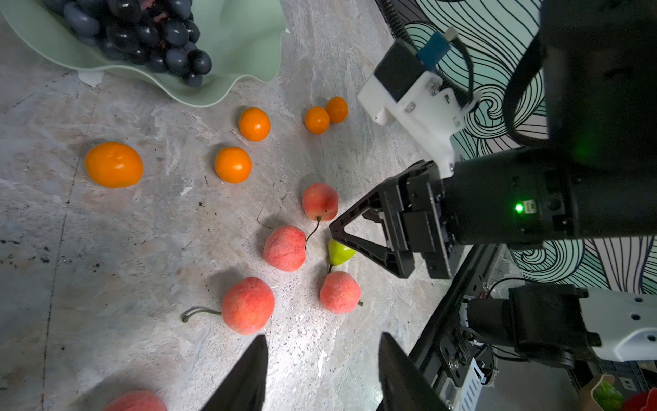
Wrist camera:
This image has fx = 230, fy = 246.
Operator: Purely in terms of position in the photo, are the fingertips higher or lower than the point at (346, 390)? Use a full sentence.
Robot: In the photo, the fingertips appear higher than the point at (346, 390).
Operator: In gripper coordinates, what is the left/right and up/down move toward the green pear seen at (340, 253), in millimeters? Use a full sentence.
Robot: The sideways and vertical offset from the gripper's axis to the green pear seen at (340, 253) is 22 mm right and 68 mm down.
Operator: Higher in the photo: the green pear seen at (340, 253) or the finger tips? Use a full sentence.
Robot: In the photo, the green pear seen at (340, 253) appears higher than the finger tips.
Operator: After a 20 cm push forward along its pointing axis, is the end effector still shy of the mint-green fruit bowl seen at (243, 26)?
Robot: Yes
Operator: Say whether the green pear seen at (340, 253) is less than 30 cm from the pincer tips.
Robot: Yes
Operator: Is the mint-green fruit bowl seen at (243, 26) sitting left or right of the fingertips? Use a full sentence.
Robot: To line up with the mint-green fruit bowl seen at (243, 26), the gripper must shift left.
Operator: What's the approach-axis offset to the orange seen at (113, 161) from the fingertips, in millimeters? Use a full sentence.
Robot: For the fingertips to be even with the orange seen at (113, 161), the arm must advance 98 mm.
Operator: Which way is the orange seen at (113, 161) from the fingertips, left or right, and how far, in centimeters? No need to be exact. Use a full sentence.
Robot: The lateral move that lines the hand up with the orange seen at (113, 161) is 14 cm left.
